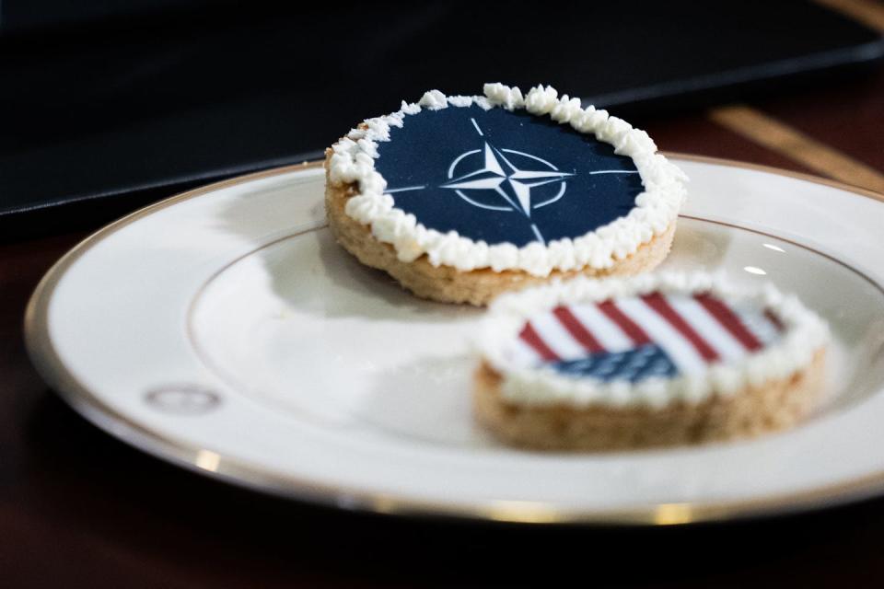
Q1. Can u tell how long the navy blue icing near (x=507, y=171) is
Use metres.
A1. 0.055

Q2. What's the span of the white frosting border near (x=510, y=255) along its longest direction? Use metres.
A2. 0.071

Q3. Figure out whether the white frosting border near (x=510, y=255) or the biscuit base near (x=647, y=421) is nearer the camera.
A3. biscuit base

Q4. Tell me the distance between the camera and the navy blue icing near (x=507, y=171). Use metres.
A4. 0.387

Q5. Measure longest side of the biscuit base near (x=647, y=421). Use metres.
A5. 0.056

